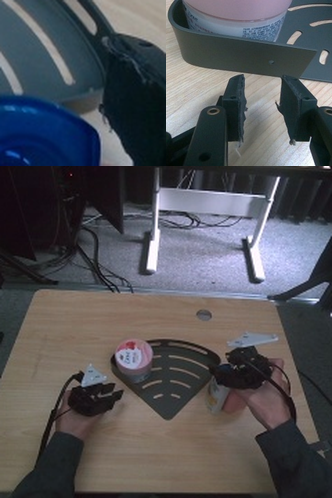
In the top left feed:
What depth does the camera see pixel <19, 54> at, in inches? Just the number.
11.1
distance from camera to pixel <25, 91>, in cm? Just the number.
27.1
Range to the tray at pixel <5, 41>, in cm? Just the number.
28.3
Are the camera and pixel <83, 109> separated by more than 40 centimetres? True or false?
false
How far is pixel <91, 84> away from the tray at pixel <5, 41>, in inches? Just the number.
2.9
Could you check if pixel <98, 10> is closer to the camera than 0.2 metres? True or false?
false
